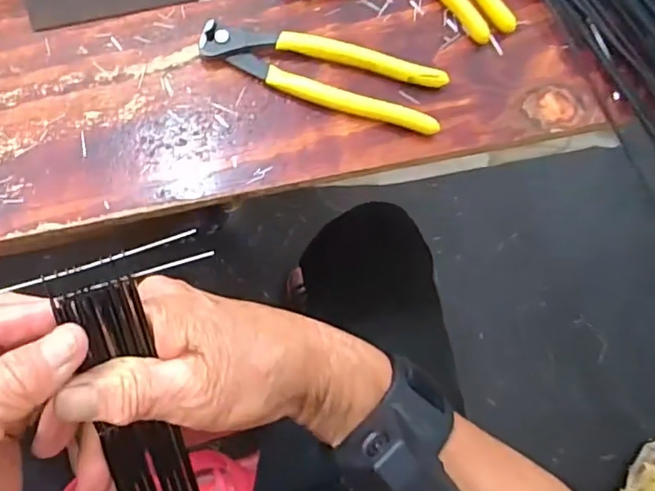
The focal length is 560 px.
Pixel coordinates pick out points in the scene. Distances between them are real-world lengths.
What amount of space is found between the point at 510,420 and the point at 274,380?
886 mm

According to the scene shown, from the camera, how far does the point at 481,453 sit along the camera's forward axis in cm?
29.9

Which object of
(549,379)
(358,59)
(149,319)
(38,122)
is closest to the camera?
(149,319)

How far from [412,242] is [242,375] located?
37.1 cm

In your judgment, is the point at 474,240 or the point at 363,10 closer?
the point at 363,10

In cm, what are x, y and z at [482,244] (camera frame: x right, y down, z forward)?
(26.5, -0.9, 110.8)

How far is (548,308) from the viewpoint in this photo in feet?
3.61

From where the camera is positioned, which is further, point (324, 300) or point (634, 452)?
point (634, 452)

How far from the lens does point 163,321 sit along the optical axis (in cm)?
24.0

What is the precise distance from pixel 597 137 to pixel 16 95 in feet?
1.34

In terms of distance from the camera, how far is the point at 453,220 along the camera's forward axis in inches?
43.99

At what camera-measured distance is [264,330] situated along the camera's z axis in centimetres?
25.4

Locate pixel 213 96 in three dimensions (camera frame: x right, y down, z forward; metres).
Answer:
(-0.078, -0.101, 0.366)

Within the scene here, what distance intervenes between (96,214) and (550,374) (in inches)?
37.01

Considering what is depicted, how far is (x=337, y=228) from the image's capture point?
2.010ft

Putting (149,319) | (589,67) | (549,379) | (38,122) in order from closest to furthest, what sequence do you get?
(149,319)
(38,122)
(589,67)
(549,379)

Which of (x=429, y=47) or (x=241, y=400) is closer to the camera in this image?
(x=241, y=400)

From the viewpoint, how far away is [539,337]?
43.00 inches

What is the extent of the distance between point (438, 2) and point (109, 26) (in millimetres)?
241

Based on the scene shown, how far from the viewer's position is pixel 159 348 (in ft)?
0.80

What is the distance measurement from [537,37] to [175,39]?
259 mm

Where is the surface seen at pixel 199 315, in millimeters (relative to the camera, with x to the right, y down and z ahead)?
(-57, 30, 246)

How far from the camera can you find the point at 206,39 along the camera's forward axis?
363mm
